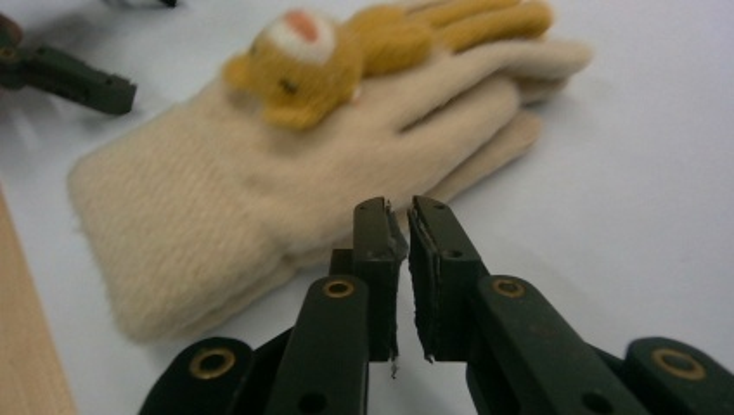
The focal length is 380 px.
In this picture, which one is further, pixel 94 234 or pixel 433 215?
pixel 94 234

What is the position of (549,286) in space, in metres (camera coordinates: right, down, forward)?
(0.064, 0.028, 0.132)

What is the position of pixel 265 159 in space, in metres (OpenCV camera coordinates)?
(-0.038, -0.018, 0.141)

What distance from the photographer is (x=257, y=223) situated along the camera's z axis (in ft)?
0.426

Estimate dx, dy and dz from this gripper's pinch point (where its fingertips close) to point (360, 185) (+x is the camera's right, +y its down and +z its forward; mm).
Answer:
(-11, -14, 21)

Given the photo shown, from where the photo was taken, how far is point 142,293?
0.123 m

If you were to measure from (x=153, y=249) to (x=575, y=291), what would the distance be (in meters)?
0.146

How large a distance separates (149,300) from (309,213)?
2.31 inches

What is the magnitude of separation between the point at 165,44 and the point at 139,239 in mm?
155

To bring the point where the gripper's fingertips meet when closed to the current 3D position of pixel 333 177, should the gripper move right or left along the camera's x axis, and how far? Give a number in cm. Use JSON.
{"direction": "left", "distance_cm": 2.1}

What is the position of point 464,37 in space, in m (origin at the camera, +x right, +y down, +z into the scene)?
(0.041, -0.072, 0.158)

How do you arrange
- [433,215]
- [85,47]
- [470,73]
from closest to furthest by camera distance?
[433,215]
[470,73]
[85,47]

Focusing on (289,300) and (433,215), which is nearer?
(433,215)

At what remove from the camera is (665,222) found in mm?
138

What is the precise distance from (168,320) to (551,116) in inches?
6.82

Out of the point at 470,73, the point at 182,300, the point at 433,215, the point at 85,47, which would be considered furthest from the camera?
the point at 85,47

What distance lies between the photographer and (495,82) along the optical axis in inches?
6.08

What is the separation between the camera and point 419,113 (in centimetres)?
14.2

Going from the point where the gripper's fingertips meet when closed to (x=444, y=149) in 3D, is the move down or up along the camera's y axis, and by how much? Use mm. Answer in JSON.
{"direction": "up", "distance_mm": 28}

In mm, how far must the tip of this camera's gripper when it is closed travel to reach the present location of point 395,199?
20

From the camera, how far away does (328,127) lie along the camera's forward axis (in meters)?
0.142

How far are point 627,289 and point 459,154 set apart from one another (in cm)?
7.4

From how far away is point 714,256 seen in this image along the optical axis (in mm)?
129

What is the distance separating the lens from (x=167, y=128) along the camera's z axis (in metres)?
0.157

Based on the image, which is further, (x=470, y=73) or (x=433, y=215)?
(x=470, y=73)

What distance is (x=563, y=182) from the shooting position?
0.151m

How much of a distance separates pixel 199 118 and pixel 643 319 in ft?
0.588
